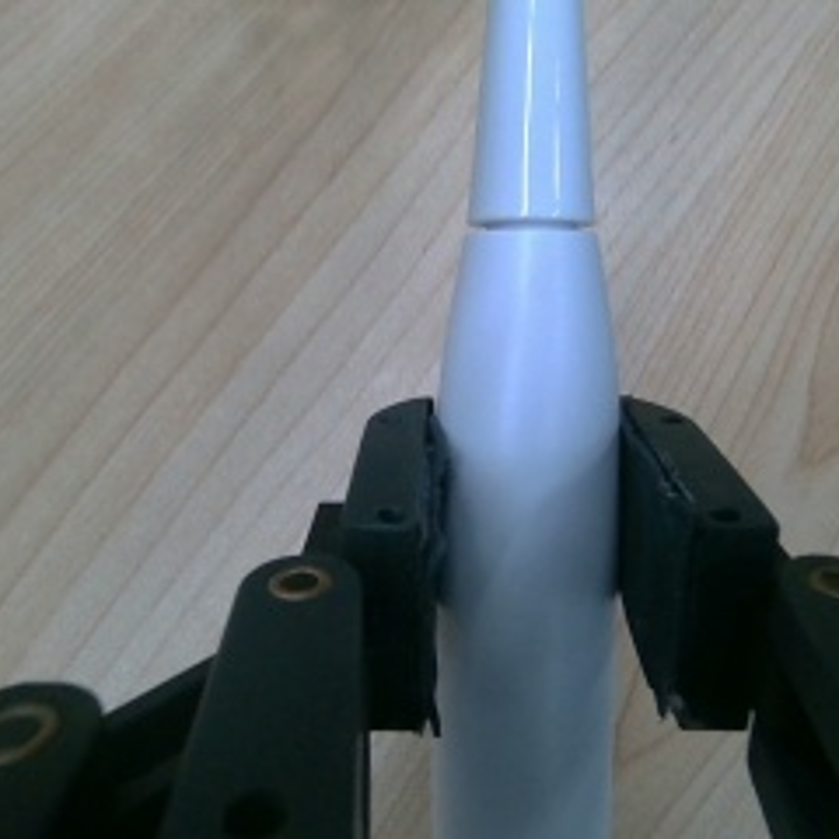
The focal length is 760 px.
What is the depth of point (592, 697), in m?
0.100
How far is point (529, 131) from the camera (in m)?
0.090
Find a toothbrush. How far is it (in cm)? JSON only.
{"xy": [529, 389], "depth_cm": 9.1}
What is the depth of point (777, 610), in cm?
7.1
